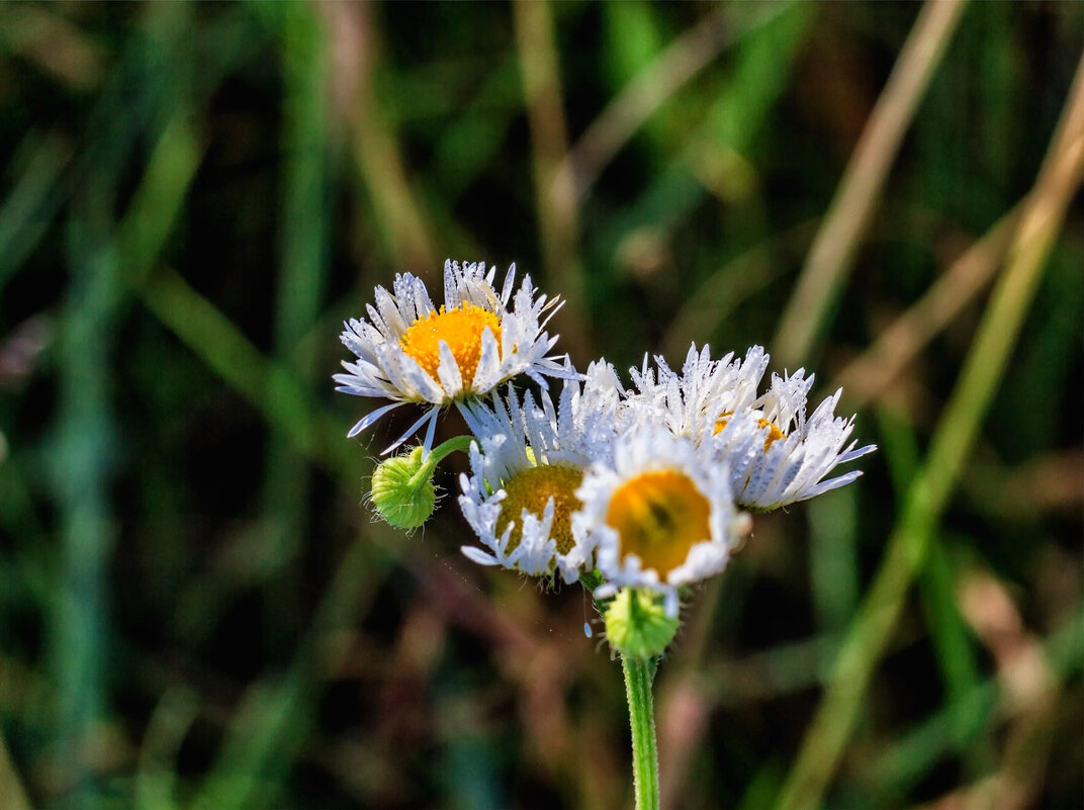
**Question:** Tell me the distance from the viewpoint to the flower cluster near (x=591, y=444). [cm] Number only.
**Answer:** 10.5

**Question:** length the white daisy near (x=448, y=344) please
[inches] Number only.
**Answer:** 0.6

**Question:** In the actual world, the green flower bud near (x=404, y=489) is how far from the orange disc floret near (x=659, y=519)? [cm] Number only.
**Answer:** 2.0

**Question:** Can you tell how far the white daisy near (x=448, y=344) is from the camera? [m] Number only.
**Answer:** 0.113

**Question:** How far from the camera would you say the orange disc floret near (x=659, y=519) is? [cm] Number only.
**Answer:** 10.0

